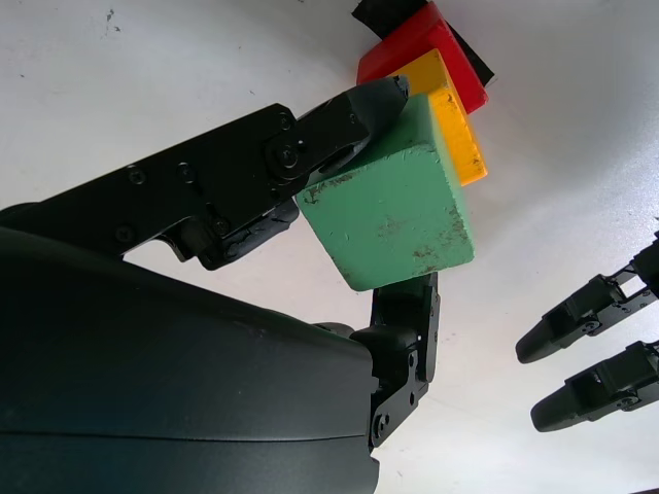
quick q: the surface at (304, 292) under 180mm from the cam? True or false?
false
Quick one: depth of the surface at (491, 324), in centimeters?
The camera is 36.3cm from the surface at (491, 324).
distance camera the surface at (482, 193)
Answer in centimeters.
I'd estimate 28.1cm.
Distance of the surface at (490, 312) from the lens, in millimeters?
Its depth is about 353mm.
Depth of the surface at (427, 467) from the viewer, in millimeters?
Depth: 539mm.
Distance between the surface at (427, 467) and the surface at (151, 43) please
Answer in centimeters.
Approximately 56.3cm.
